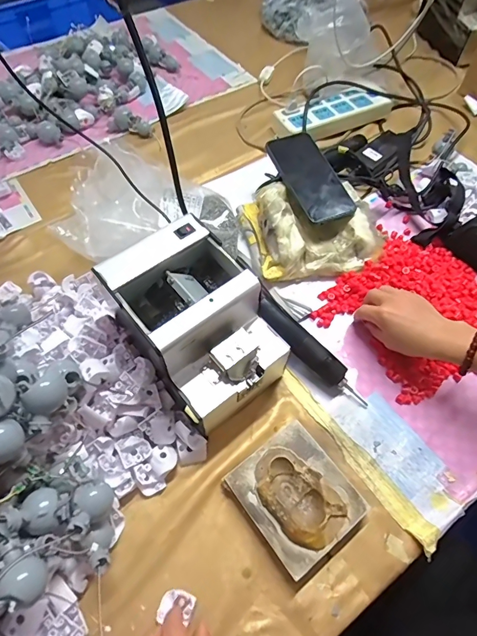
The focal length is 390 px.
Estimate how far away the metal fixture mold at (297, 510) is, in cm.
40.7
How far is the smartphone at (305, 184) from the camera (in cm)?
58.2
